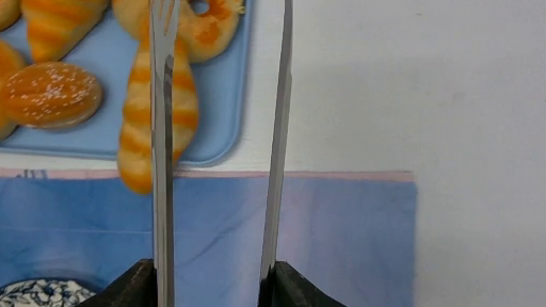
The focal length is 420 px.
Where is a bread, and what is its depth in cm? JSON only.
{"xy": [50, 94], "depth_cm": 34.2}
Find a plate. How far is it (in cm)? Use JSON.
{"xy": [19, 306], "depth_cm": 38.3}
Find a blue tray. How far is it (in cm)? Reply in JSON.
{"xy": [105, 51], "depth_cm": 38.6}
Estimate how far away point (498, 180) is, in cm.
32.0
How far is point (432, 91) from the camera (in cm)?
33.3
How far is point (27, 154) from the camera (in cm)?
39.8
